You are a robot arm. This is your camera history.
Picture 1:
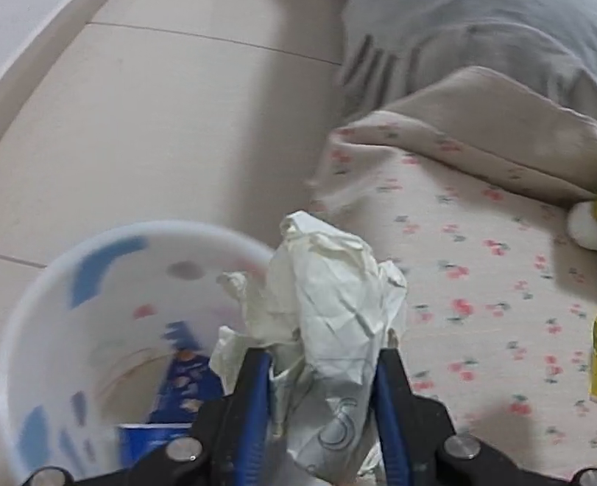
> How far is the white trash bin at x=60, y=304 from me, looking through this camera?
Approximately 23.1 cm
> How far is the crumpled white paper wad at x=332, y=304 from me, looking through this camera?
Approximately 11.4 cm
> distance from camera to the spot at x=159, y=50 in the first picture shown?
Approximately 82.3 cm
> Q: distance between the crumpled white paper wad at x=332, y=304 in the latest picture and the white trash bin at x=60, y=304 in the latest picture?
Approximately 18.7 cm
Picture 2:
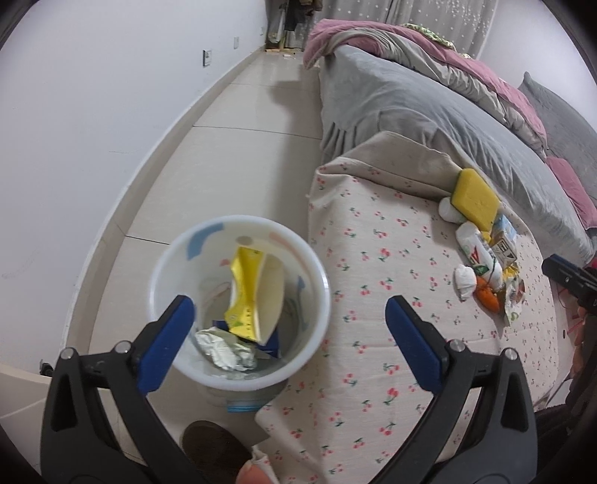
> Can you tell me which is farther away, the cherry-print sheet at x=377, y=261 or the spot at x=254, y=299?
The spot at x=254, y=299
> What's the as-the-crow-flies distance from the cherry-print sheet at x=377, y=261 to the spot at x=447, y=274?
Approximately 11.1 cm
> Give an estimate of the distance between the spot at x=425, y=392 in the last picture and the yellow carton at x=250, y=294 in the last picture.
Approximately 24.8 cm
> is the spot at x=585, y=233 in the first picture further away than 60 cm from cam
No
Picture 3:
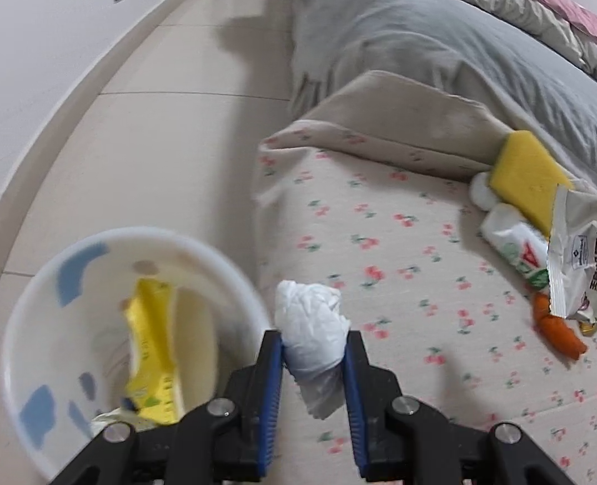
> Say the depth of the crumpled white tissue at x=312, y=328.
Approximately 10.9 cm
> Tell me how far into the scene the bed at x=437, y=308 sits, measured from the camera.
Approximately 21.9 cm
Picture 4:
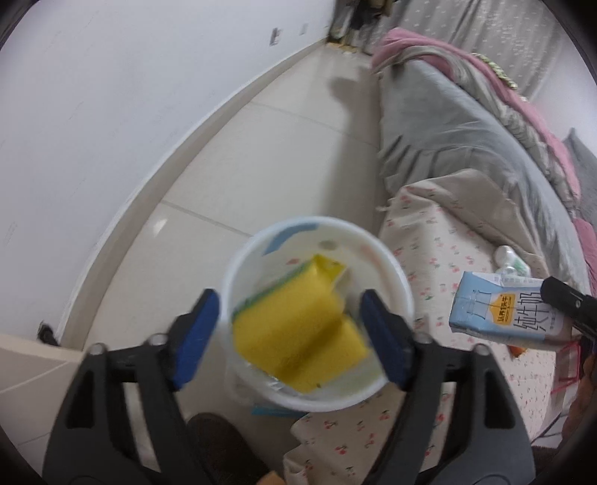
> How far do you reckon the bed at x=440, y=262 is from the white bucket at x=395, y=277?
Approximately 7.0 cm
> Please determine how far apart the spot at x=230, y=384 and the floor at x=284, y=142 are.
Approximately 71.9 cm
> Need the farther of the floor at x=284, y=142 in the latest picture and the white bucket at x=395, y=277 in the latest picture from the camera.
The floor
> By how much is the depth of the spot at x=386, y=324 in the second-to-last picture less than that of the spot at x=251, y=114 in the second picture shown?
77.2 cm
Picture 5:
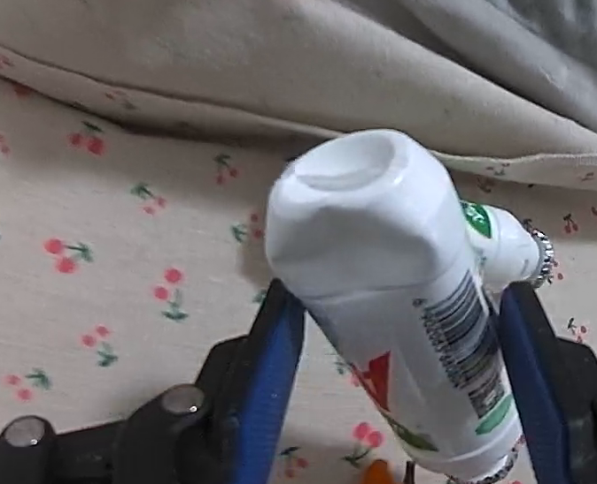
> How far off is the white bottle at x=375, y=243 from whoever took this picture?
Approximately 8.5 cm
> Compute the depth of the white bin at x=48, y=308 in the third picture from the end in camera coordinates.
Approximately 19.7 cm
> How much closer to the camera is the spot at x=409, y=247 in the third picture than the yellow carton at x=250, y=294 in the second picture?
5.3 cm
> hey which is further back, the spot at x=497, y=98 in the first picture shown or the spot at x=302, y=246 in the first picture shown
The spot at x=497, y=98 in the first picture shown
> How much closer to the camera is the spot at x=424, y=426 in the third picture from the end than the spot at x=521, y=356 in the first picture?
18.1 cm
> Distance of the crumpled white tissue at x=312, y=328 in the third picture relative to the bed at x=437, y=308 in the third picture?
Approximately 14.4 cm
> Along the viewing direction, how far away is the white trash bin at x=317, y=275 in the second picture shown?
Approximately 22.8 cm
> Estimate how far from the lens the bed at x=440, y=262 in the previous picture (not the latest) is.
Approximately 22.6 cm
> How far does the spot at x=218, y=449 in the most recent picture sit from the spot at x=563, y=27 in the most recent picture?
Approximately 20.2 cm
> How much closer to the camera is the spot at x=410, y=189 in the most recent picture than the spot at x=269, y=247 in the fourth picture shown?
14.9 cm
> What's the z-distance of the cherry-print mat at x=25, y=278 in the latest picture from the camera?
Approximately 17.9 cm
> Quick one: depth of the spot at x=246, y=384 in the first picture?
Approximately 10.2 cm
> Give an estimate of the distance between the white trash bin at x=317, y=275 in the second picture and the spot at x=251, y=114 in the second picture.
Approximately 99.0 cm
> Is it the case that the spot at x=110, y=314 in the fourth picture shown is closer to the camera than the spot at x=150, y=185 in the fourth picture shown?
Yes
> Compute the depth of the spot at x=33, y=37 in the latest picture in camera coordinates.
Approximately 16.6 cm
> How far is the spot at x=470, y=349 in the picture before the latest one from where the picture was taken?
Approximately 18.1 cm
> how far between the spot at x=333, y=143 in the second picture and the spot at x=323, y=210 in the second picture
Approximately 34.8 cm
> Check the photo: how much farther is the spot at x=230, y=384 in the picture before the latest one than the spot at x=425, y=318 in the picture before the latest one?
Approximately 9.4 cm
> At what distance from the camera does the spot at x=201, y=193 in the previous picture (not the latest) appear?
Approximately 58.3 cm
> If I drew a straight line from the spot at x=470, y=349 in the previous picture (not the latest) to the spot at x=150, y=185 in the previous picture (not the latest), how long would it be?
Approximately 67.8 cm
